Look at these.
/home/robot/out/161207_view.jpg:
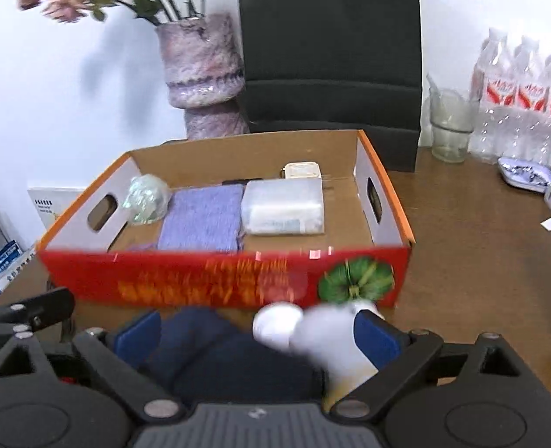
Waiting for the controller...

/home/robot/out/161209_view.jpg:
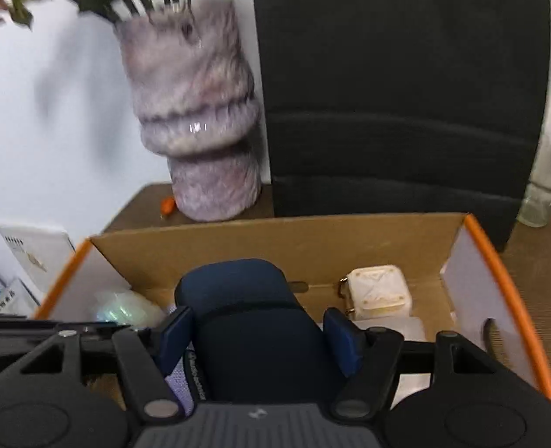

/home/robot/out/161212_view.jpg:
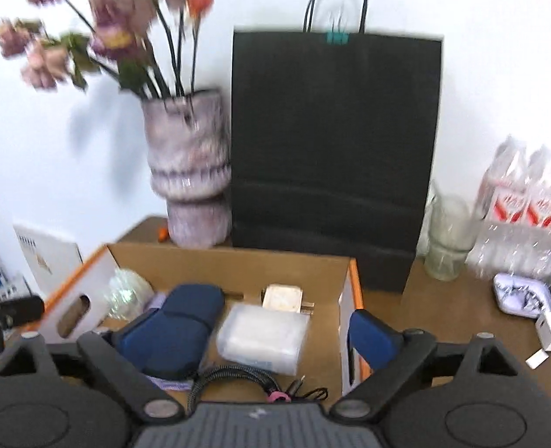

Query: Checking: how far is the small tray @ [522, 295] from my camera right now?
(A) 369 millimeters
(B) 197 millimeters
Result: A
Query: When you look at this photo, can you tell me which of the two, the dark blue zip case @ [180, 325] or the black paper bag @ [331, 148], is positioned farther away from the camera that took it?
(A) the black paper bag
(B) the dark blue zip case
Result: A
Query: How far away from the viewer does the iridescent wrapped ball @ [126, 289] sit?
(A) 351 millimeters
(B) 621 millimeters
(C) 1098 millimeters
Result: A
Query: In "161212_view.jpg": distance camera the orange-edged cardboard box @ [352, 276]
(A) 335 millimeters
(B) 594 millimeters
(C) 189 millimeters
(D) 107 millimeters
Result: A
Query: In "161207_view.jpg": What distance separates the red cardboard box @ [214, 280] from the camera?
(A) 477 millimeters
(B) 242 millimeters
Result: B
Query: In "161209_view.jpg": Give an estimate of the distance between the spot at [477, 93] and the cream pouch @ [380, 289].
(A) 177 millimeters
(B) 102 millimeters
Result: A
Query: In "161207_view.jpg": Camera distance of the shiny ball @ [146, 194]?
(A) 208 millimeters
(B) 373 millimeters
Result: B
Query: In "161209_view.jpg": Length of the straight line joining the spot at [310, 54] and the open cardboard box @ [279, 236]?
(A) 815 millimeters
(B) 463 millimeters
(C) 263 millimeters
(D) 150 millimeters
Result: D
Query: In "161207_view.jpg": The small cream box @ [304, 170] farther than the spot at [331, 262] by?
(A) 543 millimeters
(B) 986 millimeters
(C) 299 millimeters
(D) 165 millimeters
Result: D
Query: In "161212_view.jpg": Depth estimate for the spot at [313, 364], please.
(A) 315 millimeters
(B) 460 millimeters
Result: A
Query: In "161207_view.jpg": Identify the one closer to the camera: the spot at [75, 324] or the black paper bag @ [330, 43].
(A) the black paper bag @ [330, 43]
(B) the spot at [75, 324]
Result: B
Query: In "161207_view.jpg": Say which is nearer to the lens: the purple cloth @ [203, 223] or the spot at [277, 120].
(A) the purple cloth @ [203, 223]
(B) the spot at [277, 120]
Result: A
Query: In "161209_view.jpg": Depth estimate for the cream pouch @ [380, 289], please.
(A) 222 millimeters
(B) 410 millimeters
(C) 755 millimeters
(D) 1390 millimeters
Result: A
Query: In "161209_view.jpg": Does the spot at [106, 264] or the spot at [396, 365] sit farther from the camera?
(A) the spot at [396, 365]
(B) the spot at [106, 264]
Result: B
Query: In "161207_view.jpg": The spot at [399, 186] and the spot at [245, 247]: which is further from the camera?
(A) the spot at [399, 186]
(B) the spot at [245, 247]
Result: A
